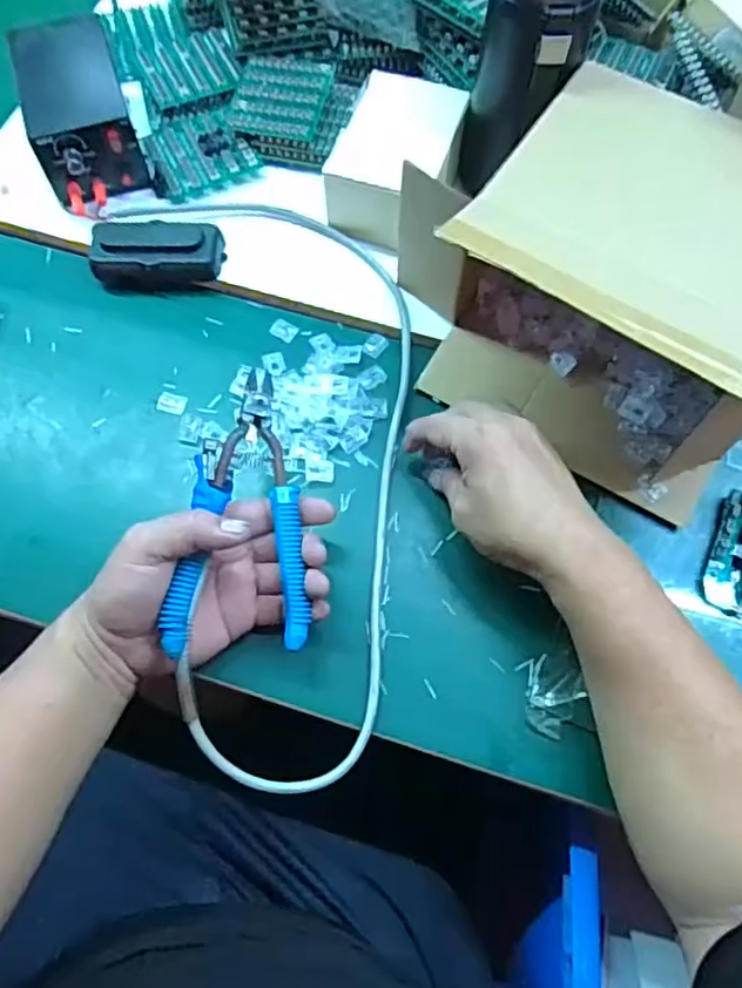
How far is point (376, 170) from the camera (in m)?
0.542
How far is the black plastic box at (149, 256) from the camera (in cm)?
57.0
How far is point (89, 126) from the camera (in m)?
0.550
